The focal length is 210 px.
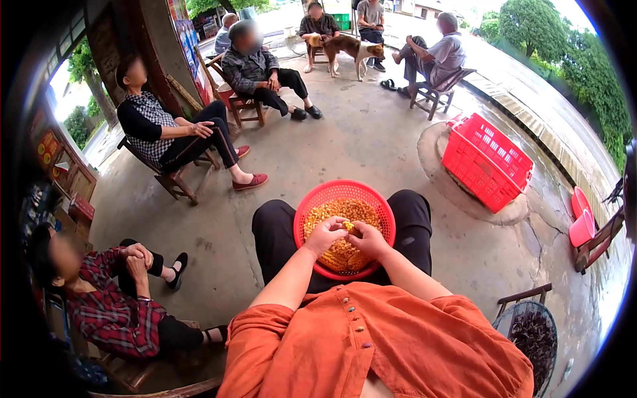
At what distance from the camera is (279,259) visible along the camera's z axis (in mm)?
525

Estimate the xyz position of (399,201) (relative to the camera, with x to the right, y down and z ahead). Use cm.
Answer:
(22.0, 2.5, 62.0)

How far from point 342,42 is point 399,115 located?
1.153m

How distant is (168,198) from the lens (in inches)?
49.15

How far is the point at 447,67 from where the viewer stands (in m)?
1.342

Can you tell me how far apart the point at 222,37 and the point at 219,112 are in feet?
4.990

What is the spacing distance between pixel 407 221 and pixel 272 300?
0.423m

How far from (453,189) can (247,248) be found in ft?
4.494

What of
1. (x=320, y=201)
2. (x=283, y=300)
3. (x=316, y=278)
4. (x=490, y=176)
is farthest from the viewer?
(x=490, y=176)

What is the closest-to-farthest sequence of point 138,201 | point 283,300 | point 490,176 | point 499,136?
point 283,300
point 490,176
point 499,136
point 138,201

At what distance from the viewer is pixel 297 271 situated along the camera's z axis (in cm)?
45.4

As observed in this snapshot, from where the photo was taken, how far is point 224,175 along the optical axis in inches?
53.39

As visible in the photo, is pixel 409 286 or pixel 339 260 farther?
pixel 339 260

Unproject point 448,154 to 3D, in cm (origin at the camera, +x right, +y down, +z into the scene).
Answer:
(79.9, -26.2, 119.9)

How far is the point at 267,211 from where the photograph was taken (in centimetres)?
59.3

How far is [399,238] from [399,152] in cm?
103.0

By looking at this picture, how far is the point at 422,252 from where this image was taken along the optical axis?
0.531 m

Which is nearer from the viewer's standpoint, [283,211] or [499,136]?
[283,211]

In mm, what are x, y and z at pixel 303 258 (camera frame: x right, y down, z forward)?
(-64, 160, 482)

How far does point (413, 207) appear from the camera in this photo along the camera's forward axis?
0.590 metres

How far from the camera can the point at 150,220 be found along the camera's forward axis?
45.20 inches

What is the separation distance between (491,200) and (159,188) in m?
2.566

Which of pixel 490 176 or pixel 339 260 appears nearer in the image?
pixel 339 260
